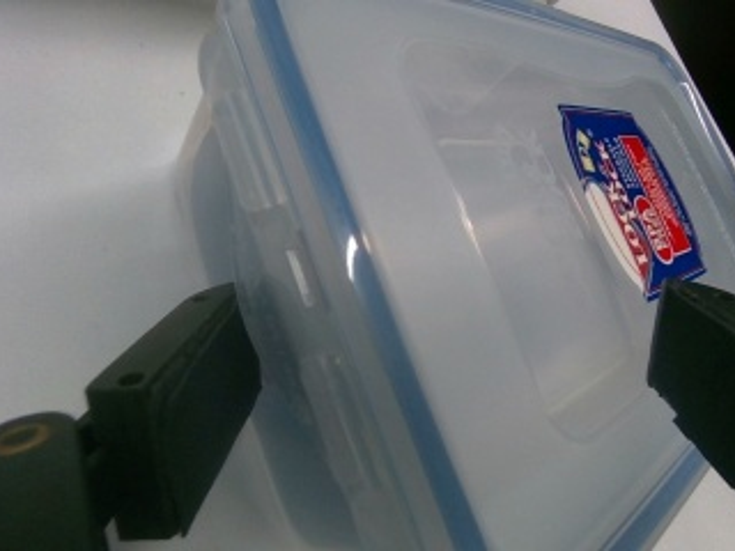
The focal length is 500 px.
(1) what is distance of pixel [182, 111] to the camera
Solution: 14.1 centimetres.
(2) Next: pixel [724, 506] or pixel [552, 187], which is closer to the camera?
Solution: Pixel [552, 187].
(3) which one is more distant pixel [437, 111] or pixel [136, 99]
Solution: Pixel [136, 99].
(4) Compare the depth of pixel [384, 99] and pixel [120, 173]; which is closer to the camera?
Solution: Pixel [384, 99].
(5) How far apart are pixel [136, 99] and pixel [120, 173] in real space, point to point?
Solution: 2.3 centimetres.
